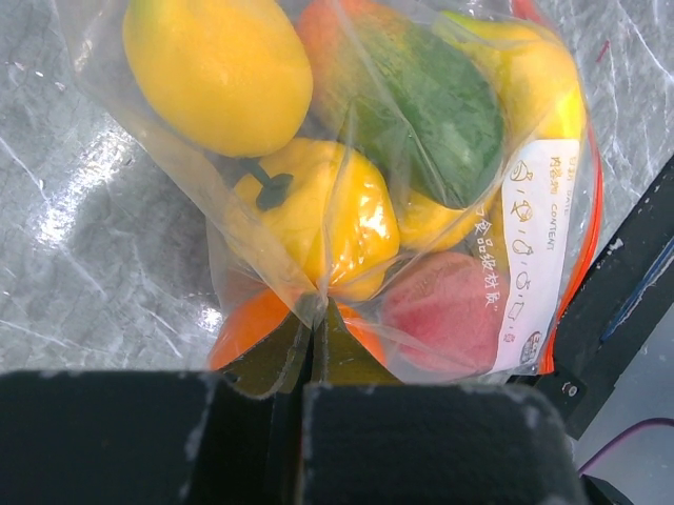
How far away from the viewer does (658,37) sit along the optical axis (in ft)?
1.021

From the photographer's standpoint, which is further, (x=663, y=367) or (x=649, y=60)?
(x=663, y=367)

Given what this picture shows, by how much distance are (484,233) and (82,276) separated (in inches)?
8.02

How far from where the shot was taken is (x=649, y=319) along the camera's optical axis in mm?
397

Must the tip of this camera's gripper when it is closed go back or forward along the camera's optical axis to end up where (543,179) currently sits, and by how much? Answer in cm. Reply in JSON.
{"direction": "forward", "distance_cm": 3.4}

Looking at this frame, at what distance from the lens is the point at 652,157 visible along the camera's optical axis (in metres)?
0.345

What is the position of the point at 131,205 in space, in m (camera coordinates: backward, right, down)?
(-0.212, -0.106, -0.026)

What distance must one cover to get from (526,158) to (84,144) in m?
0.206

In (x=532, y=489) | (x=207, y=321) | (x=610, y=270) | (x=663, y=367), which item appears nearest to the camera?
(x=532, y=489)

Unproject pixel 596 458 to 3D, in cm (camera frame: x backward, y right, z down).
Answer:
(-42.2, 27.0, 21.0)

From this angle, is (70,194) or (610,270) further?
(610,270)

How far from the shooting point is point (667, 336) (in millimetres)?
418

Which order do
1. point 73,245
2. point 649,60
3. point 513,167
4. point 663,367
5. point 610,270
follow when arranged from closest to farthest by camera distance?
point 513,167 < point 73,245 < point 649,60 < point 610,270 < point 663,367

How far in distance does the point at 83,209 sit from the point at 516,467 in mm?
227

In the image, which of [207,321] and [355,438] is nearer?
[355,438]

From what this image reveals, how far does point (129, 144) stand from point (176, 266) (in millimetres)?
68

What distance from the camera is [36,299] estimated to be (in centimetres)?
20.8

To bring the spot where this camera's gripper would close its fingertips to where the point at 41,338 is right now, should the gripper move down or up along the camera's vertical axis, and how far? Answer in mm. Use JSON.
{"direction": "down", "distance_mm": 26}

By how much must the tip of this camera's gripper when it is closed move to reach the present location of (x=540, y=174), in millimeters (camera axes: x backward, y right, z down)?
(-33, 97, -54)

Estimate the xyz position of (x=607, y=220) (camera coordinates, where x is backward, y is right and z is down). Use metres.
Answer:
(-0.346, 0.230, -0.029)

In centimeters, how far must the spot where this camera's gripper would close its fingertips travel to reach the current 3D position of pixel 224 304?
10.2

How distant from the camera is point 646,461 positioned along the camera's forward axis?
0.473 m

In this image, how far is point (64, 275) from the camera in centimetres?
21.0

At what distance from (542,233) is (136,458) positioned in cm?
19.7

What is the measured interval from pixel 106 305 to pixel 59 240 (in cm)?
4.1

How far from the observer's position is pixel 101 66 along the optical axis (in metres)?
0.191

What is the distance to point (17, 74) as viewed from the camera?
182mm
